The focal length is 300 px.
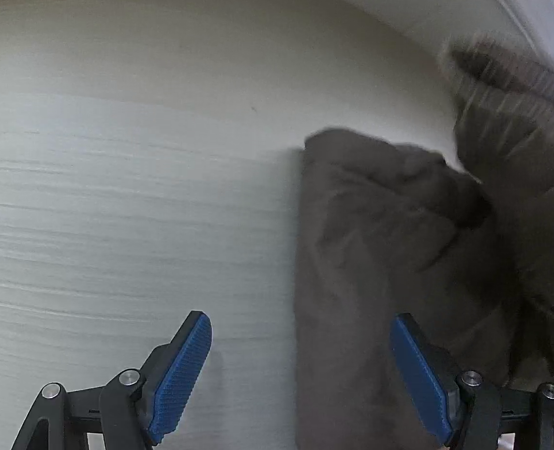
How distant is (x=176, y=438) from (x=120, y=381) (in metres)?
0.085

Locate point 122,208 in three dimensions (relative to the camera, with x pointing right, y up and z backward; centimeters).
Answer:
(-7.4, 0.8, -13.2)

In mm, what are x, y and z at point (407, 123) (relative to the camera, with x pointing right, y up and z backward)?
(116, 93, -244)

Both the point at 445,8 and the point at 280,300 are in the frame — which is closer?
the point at 280,300

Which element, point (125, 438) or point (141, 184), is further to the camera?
point (141, 184)

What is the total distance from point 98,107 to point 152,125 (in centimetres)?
3.3

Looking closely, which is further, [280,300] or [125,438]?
[280,300]

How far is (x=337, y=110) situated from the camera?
206 mm

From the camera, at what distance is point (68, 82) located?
0.123 metres

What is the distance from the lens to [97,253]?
0.124m

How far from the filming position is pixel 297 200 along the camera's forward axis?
18.1 centimetres

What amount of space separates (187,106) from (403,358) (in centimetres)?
16.0

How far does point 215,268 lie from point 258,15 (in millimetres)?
183

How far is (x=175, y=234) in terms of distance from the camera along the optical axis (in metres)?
0.142

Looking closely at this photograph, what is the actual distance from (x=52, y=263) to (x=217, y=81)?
13.5 cm

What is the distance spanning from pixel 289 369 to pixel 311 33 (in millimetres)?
242

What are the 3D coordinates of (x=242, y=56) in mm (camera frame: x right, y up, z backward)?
(-24, 109, -175)

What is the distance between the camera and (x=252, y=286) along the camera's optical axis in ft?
0.519

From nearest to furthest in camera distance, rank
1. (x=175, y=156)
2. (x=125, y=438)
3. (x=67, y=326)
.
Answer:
(x=125, y=438)
(x=67, y=326)
(x=175, y=156)

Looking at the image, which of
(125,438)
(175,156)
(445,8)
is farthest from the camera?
(445,8)

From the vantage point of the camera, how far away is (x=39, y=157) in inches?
4.47

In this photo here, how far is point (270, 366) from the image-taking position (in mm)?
155

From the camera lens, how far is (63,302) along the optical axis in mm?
112
